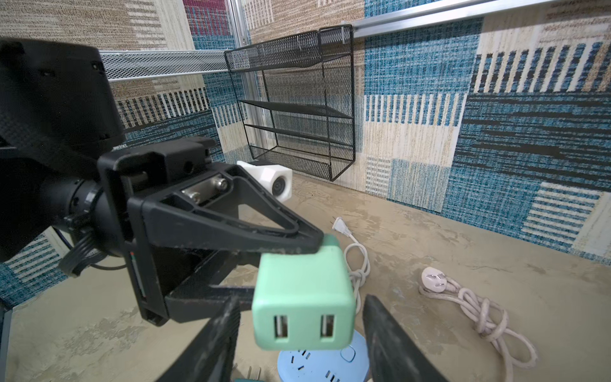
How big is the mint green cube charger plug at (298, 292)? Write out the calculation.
Real size ≈ 3.8 cm
Edges: (254, 293), (352, 291)
Apparent size = √((352 - 254)² + (293 - 291)²) = 98 px
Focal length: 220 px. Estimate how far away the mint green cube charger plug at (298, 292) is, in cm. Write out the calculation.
Distance = focal length × real size / apparent size = 220 × 3.8 / 98 = 8.5 cm
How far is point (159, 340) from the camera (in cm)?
33.2
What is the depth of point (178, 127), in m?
0.636
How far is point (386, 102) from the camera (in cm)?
51.3
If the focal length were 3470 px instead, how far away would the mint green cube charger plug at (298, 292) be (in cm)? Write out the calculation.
Distance = focal length × real size / apparent size = 3470 × 3.8 / 98 = 134.6 cm
